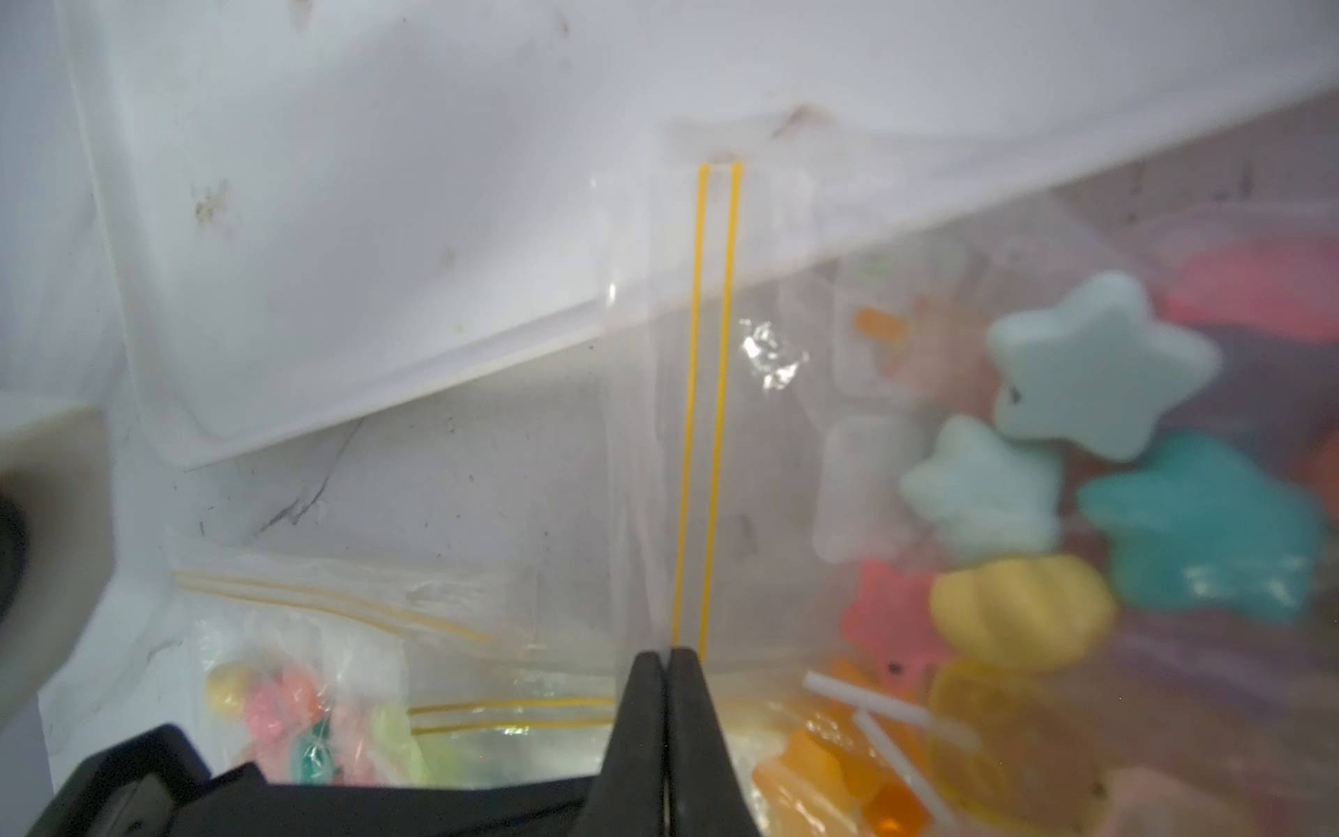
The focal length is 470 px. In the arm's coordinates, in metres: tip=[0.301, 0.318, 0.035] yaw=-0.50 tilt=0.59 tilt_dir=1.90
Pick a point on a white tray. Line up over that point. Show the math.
White tray: at (346, 158)
Where the gripper would land: (699, 633)
Offset right in the image ≈ -0.116 m
Offset up in the image ≈ 0.119 m
Image right, in the arm's axes = (cos(yaw), sin(yaw)) = (cos(-0.50), sin(-0.50)) = (0.878, -0.479)
Image up, in the arm's axes = (-sin(yaw), cos(yaw)) = (0.479, 0.878)
Move = offset right × image right + offset up × image up = -0.116 × (0.878, -0.479) + 0.119 × (0.479, 0.878) = (-0.045, 0.160) m
New position = tip + move = (0.301, 0.318) + (-0.045, 0.160) = (0.256, 0.478) m
Distance to move = √((-0.045)² + 0.160²) = 0.166 m
Lined up before moving (within 0.02 m)? 0.166 ≥ 0.02, so no
